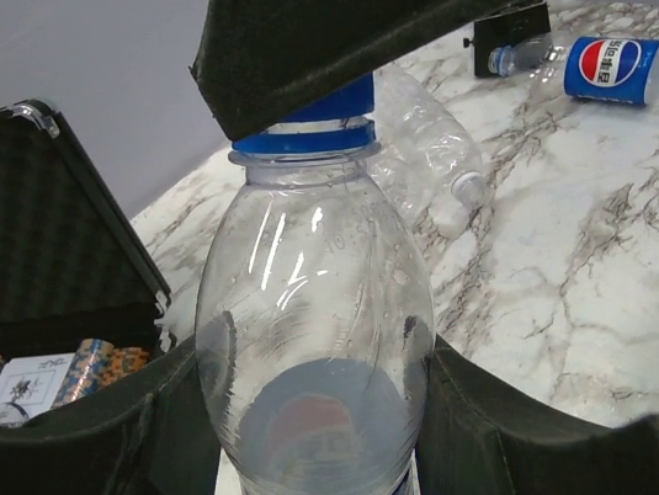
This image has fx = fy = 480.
Compared with the point at (649, 187), is the point at (448, 457) farther from the camera? (Y/N)
N.

From the camera, how far is the point at (448, 314), in cm?
Approximately 39.8 centimeters.

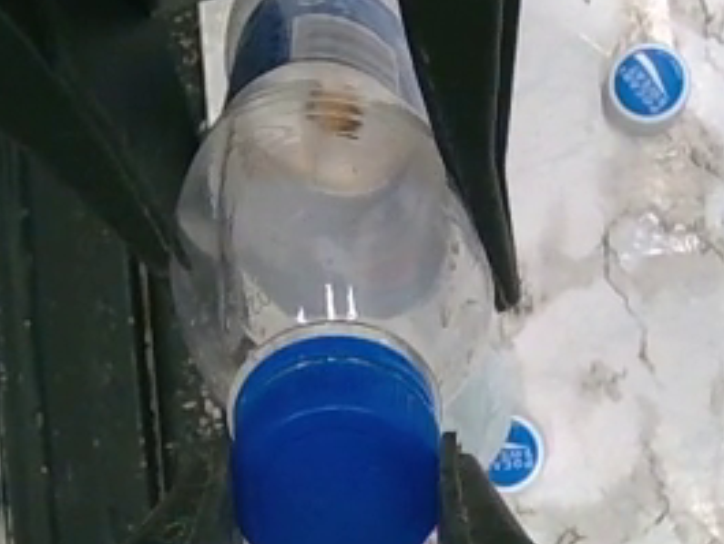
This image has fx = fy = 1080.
Compared with the point at (280, 124), is the point at (241, 66) farther from the camera? (Y/N)
Y.

From the camera, how far is the point at (342, 45), in cm?
Approximately 22.0 centimeters.

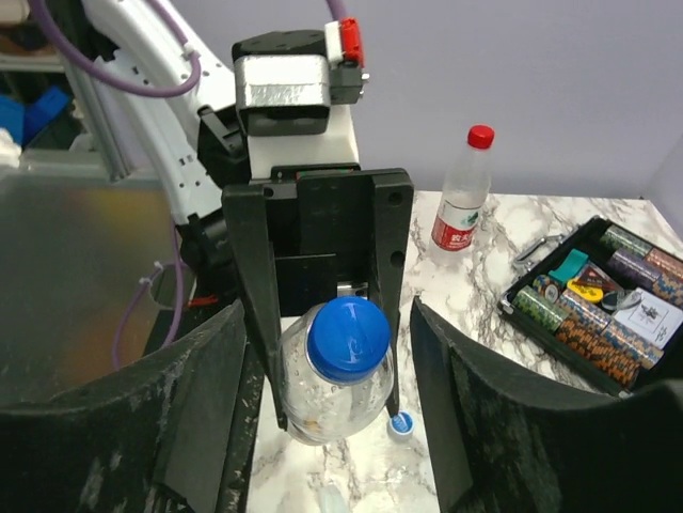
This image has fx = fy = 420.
Compared with the point at (614, 412), is the point at (568, 96) farther from the camera? (Y/N)
Y.

From the camera, how far is the point at (254, 117), in cm?
Approximately 18.8 centimeters.

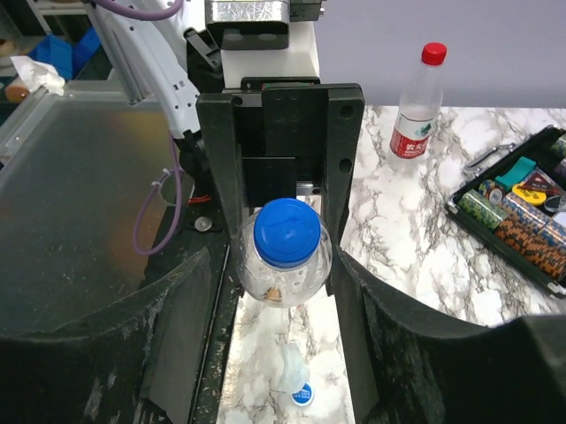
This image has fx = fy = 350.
Compared with the point at (224, 405), is the point at (393, 13) farther from the camera? (Y/N)
Y.

From the camera, how far is the point at (65, 200), in cm?
Approximately 65.0 centimeters.

